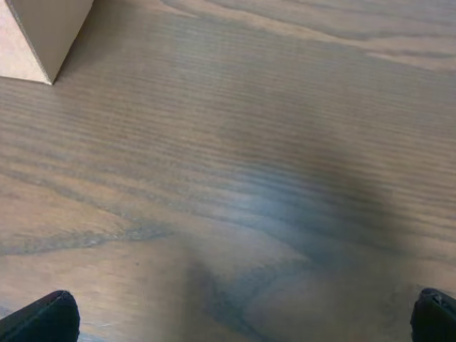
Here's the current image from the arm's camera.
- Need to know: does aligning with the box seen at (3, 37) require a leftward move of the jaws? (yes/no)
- yes
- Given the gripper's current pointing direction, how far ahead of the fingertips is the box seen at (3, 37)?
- 151 millimeters
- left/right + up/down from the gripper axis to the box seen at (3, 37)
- 143 millimeters to the left / 69 millimeters up
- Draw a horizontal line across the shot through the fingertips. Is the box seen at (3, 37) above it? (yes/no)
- yes
